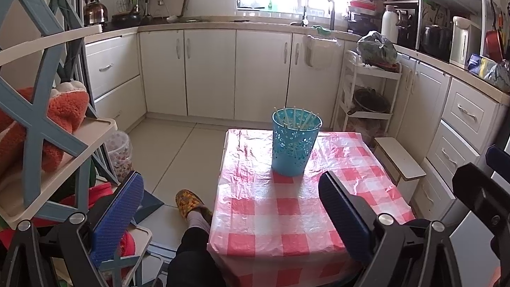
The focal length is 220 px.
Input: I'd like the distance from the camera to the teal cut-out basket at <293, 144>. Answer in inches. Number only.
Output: 21.0
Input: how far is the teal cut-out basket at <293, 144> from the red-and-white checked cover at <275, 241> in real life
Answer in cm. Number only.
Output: 24.6
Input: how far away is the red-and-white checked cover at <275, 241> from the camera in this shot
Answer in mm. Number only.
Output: 389
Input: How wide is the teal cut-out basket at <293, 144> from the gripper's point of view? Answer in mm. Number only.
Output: 112
